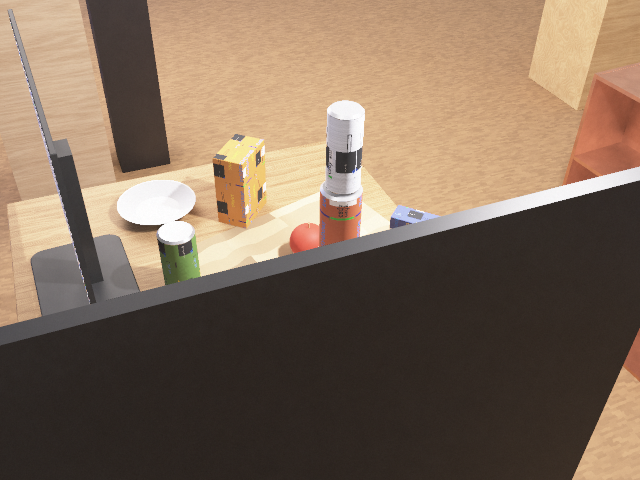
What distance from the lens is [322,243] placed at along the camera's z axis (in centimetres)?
108.7

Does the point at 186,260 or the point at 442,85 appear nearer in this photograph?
the point at 186,260

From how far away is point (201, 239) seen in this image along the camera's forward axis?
136.0 cm

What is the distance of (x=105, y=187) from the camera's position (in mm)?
1496

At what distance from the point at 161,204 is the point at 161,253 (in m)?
0.281

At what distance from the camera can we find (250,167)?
133.1 centimetres

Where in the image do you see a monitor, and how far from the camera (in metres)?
(61, 260), 1.288 metres

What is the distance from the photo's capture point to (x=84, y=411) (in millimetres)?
579

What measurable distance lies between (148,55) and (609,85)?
64.06 inches

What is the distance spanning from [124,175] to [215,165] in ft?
5.278

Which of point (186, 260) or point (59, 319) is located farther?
point (186, 260)

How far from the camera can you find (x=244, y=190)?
52.35 inches

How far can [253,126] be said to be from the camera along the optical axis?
313.2 cm

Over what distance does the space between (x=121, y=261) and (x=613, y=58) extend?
8.926ft

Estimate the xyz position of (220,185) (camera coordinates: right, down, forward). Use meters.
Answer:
(-0.196, -0.108, 1.342)

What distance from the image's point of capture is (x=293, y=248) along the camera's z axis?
1286mm

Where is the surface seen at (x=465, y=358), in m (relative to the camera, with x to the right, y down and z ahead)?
(0.163, 0.133, 0.762)

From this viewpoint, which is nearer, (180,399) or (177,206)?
(180,399)
